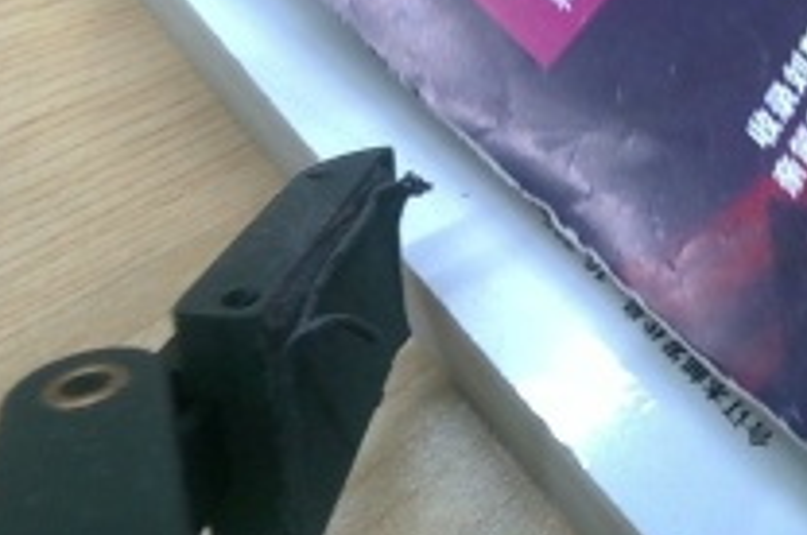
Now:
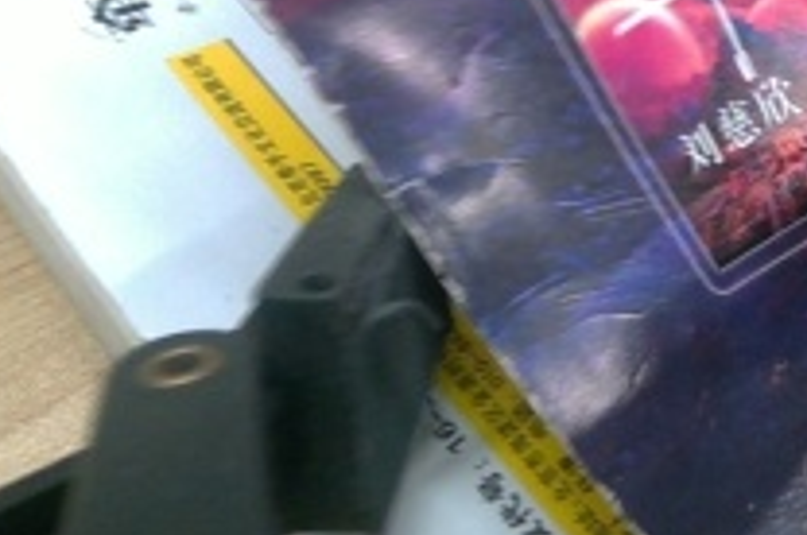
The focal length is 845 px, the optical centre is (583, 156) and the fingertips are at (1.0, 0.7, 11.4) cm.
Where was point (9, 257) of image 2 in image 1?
[234, 141]
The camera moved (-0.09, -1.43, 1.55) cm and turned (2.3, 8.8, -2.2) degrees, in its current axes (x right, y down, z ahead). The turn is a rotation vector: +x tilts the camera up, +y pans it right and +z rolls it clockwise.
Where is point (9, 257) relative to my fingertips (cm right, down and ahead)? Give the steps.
Same point in image 1: (234, 141)
Lens distortion: small
Without the rotation = (234, 141) rotated by (-2.3, -8.8, 2.2) degrees = (71, 158)
Parallax in y = 158 − 257 = -99 px
Pixels from centre = 158 − 156 = 2 px
Depth = (focal length × move down − pixels from centre × move ahead) ÷ parallax = (845 × (-1.43) − 2 × 1.55) ÷ (-99) = (-1208.35 − 3.1) ÷ (-99) = -1211.45 ÷ (-99) = 12.2 cm
Right of the camera = (x − centre x) × depth ÷ focal length = (9 − 583) × 12.2 ÷ 845 = -8.3 cm
Down from the camera = (y − centre y) × depth ÷ focal length = (257 − 156) × 12.2 ÷ 845 = 1.5 cm
From the fingertips = (right, down, depth) − fingertips = (-8.3, 1.5, 12.2) − (1.0, 0.7, 11.4) = (-9.3, 0.8, 0.8) cm
Would closing now pinch that exact spot? no
